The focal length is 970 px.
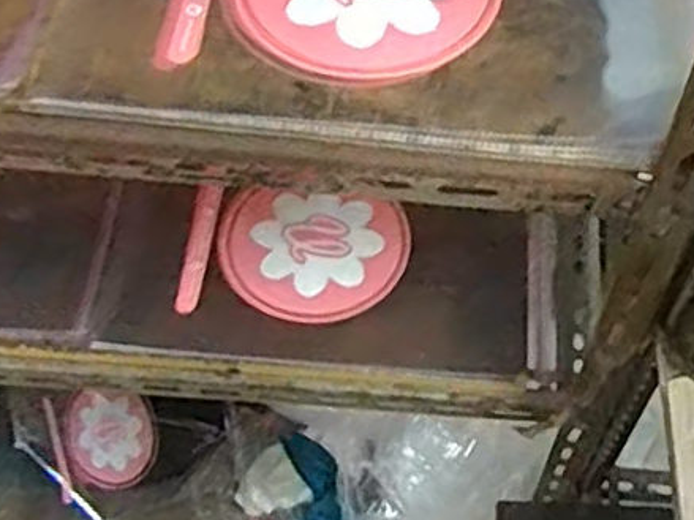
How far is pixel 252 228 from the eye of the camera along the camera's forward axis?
2.905 feet

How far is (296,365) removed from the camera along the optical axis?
0.820m

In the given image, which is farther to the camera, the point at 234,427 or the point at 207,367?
the point at 234,427

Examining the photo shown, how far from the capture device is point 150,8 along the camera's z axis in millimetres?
595

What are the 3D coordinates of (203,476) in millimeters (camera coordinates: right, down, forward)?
(-210, 321, 1457)

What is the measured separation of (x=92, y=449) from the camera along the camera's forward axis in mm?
1500

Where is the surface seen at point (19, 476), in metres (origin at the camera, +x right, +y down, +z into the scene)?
(-0.497, 0.331, 1.522)

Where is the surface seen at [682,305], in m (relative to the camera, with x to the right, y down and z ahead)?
(0.224, 0.031, 0.630)

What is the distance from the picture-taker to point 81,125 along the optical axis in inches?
21.82

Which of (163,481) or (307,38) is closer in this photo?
(307,38)

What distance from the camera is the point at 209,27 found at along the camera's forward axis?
0.579 m

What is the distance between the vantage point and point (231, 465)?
1.440 meters

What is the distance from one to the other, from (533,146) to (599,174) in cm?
4.0

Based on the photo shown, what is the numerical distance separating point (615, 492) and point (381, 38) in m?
0.627

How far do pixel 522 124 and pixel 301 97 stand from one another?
0.126 m

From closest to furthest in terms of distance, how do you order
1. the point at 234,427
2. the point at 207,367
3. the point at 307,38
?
the point at 307,38 → the point at 207,367 → the point at 234,427

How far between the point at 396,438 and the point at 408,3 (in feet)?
2.349

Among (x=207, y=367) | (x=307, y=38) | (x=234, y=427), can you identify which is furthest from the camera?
(x=234, y=427)

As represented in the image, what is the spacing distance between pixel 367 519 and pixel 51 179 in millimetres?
540

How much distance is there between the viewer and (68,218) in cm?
118.9

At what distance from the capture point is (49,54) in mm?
574

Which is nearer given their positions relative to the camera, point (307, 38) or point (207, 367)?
point (307, 38)

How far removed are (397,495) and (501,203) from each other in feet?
2.222
